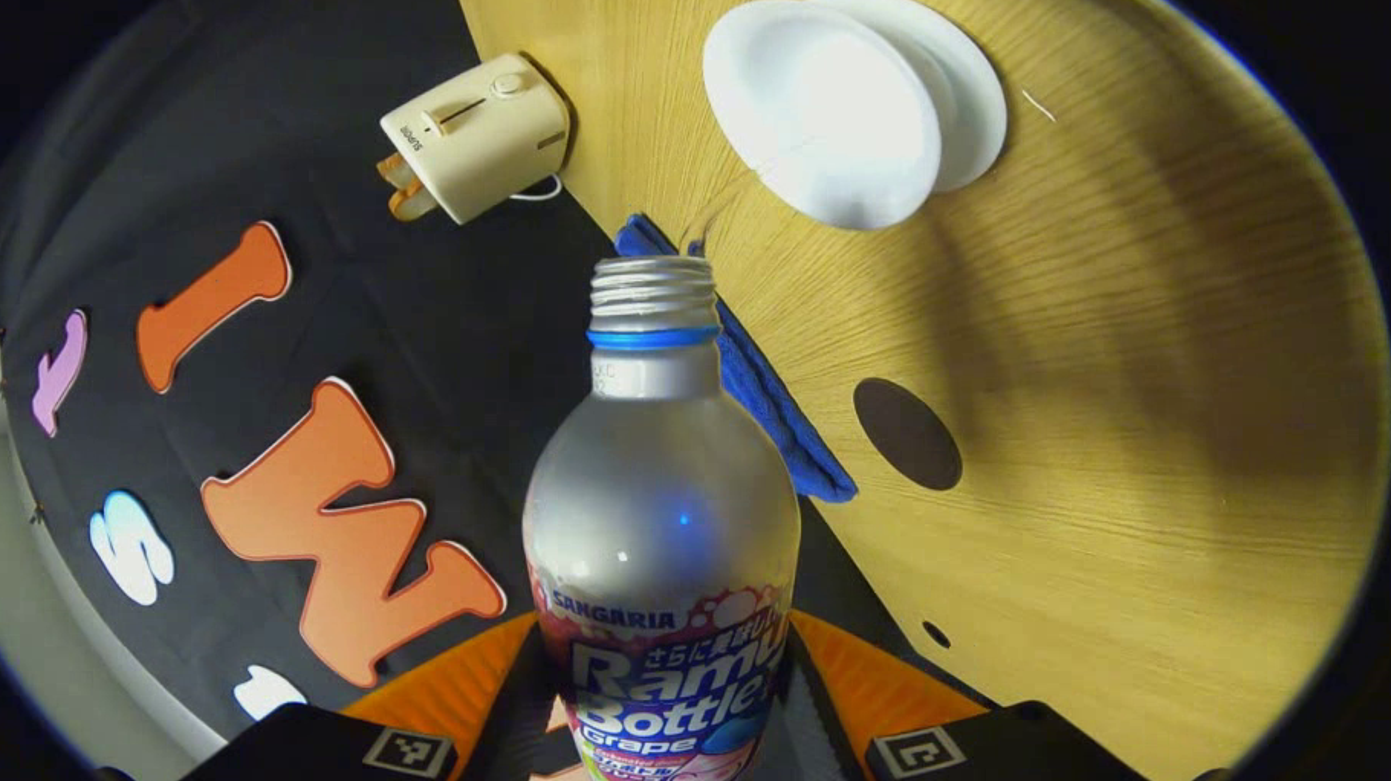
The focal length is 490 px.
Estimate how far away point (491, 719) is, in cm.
8.3
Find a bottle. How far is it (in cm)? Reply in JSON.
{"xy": [664, 552], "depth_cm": 8.7}
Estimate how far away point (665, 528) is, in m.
0.09
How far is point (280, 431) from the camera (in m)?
0.48
